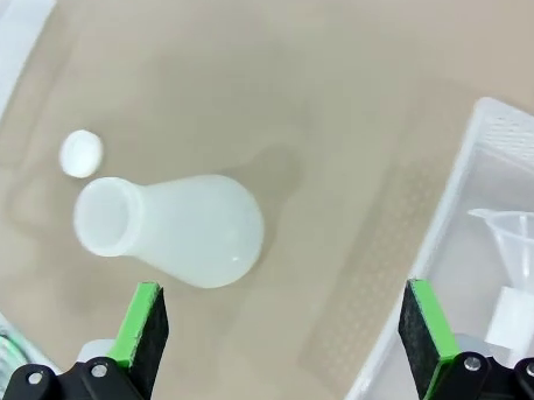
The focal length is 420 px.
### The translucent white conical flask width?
Roughly 6.6 cm.

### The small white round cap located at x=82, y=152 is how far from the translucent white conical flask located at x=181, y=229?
Roughly 24.3 cm.

